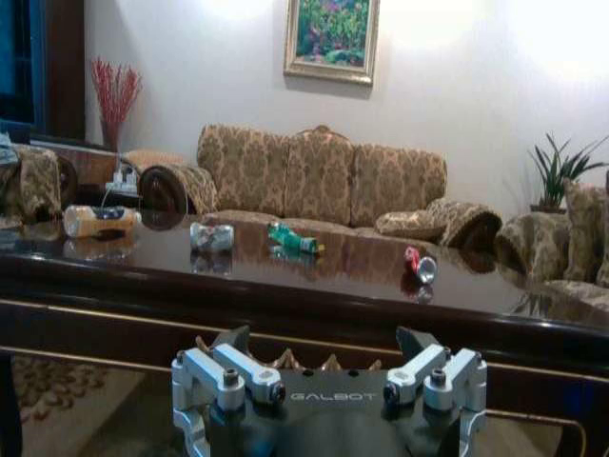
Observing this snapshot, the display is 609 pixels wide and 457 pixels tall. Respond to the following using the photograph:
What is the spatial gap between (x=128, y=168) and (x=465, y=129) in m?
2.768

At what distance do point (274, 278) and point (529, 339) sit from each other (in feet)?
1.973

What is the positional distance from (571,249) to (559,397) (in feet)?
3.449

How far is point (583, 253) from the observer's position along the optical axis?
1.474m

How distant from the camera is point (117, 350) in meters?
0.766

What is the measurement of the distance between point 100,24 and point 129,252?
278.4 cm

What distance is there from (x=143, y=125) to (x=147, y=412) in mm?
2282

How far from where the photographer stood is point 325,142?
2.549 m

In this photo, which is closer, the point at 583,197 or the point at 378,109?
the point at 583,197

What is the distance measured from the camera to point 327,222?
97.53 inches

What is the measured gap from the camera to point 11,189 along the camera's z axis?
1360mm

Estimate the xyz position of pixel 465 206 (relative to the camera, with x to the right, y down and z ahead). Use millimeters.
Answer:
(1010, -121, 1967)

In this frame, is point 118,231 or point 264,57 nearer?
point 118,231

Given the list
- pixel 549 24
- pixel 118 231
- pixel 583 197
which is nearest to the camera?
pixel 118 231

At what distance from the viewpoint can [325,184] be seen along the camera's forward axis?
250.8 centimetres

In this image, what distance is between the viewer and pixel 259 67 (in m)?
2.763

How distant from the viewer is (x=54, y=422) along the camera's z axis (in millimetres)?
1054

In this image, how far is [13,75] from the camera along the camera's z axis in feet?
8.013

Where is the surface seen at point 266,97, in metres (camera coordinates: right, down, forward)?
(-0.371, -0.907, 2.786)

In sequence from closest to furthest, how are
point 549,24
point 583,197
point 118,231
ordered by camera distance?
point 118,231
point 583,197
point 549,24

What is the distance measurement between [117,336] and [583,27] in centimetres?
375.4

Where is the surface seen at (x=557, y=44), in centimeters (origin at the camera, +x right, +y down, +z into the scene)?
(217.4, -122.1, 268.3)

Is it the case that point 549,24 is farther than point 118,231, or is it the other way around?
point 549,24
